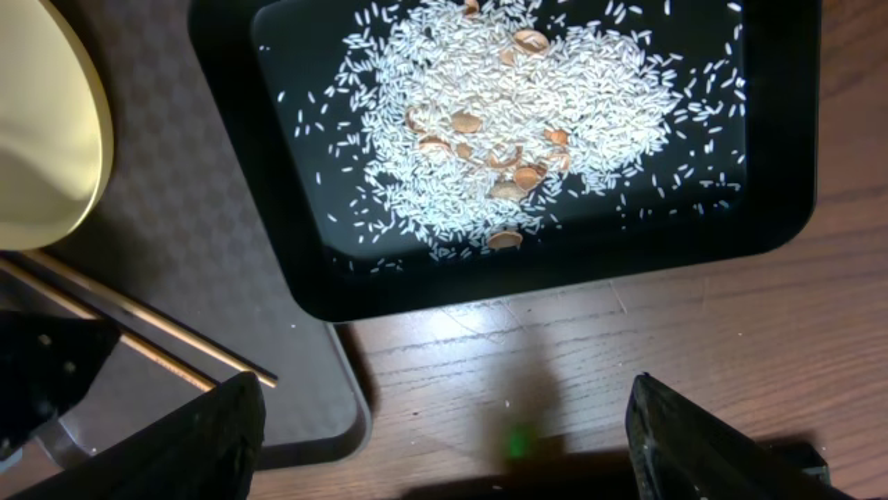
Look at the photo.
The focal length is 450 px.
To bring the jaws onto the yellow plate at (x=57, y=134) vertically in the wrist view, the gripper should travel 19 mm up.
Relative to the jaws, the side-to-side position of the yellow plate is 247 mm to the left.
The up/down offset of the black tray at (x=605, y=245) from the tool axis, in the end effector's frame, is 36 mm down.
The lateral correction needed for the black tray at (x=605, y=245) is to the right.
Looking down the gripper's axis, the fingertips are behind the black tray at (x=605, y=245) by 167 mm.
